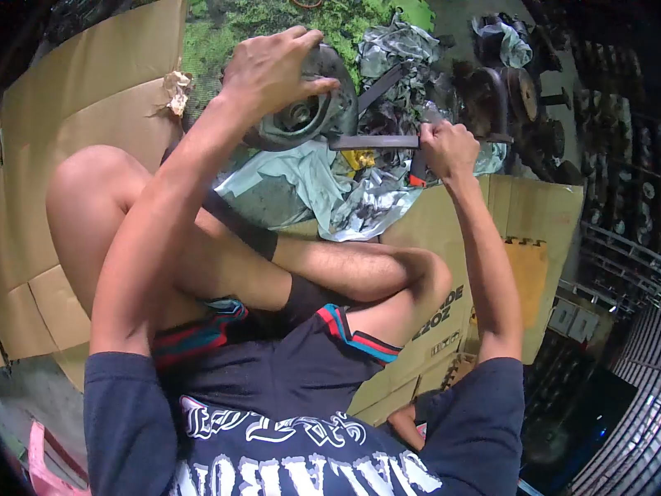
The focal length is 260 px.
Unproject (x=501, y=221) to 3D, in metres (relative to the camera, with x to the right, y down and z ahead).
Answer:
(0.581, -0.095, 0.723)

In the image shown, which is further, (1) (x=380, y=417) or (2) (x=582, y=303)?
(2) (x=582, y=303)

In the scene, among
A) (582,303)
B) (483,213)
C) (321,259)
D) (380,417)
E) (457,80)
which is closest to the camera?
(483,213)

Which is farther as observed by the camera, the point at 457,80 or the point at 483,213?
the point at 457,80

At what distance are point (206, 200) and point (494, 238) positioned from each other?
42.5 centimetres

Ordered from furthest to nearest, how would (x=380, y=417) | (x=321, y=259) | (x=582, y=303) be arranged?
(x=582, y=303) > (x=380, y=417) > (x=321, y=259)

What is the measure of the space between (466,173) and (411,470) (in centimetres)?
41.1

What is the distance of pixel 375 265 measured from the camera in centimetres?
45.6

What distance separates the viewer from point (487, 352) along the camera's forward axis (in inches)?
10.61

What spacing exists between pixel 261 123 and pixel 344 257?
0.264 meters

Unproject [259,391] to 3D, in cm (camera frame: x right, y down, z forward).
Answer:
(-10.9, 21.3, 32.6)

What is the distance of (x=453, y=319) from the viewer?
2.858 ft

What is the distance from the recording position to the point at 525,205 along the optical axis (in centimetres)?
67.4

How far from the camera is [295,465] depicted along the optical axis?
7.20 inches

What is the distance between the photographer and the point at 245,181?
418 mm

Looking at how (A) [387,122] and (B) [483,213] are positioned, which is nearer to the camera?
(B) [483,213]

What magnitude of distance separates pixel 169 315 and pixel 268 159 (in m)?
0.290

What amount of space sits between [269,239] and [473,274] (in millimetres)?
332

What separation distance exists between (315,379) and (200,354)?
0.627ft

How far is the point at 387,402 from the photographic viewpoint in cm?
84.3

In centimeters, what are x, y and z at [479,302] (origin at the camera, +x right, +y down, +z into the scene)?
(22.3, 8.1, 32.9)

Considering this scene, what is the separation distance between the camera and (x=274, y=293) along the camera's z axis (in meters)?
0.397

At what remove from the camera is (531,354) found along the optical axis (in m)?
0.821
